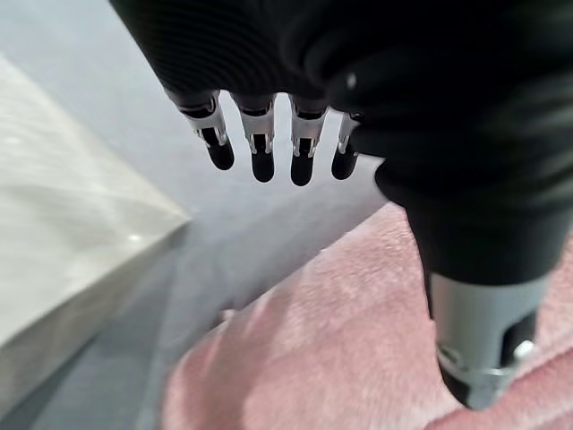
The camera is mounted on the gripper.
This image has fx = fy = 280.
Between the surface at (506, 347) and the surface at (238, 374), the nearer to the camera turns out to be the surface at (506, 347).
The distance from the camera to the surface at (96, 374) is 343 millimeters.
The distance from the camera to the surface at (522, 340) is 81 millimeters.
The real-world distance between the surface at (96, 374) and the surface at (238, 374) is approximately 240 millimeters.
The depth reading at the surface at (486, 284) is 73 millimeters.
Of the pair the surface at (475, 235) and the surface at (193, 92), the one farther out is the surface at (193, 92).
